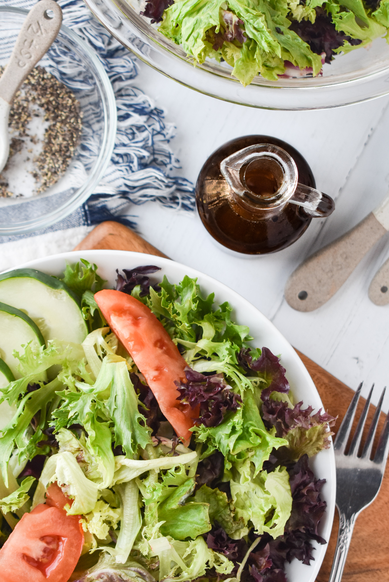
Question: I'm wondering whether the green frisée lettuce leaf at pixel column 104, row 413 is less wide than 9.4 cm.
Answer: yes

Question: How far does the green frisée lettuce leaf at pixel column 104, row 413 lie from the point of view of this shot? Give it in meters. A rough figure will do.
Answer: Estimated at 0.37 m.

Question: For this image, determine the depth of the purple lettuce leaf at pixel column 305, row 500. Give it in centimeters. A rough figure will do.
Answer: Approximately 38 cm.

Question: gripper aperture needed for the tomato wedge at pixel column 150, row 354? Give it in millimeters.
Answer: Probably around 22 mm.

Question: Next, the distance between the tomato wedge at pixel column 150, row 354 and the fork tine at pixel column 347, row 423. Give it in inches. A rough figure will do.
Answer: Just about 5 in.

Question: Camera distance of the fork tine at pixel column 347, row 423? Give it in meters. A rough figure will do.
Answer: 0.42 m or so.

